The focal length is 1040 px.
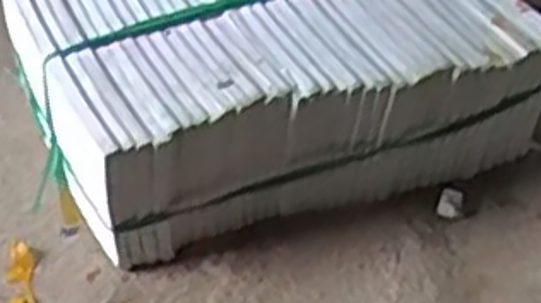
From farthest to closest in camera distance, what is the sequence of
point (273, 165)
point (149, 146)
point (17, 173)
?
point (17, 173)
point (273, 165)
point (149, 146)

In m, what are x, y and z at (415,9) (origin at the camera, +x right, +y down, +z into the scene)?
(0.128, -0.125, 0.921)

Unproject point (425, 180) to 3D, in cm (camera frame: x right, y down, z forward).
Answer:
(13.7, 2.6, 92.2)

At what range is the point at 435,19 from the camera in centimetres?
91.4

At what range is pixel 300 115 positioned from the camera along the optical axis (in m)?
0.82

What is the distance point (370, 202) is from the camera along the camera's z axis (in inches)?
35.52

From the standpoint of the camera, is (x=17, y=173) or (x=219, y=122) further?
(x=17, y=173)

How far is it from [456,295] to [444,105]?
16.0cm

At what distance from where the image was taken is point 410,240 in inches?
35.18

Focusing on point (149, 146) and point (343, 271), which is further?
point (343, 271)

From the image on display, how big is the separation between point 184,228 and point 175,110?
10.1 centimetres

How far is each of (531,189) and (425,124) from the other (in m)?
0.14

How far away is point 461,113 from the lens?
0.90 m

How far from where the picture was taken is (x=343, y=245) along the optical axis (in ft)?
2.87

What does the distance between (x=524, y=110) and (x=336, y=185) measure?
205 millimetres

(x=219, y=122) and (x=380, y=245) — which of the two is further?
(x=380, y=245)

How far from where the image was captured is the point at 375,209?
35.59 inches

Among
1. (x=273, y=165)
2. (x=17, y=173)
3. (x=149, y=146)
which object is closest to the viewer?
(x=149, y=146)

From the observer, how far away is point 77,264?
842 mm

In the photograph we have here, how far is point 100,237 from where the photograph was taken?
856 mm

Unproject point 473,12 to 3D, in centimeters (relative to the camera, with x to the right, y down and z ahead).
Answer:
(17.9, -12.3, 92.4)

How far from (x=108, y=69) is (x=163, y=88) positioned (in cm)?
4.8

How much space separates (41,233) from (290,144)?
218 millimetres
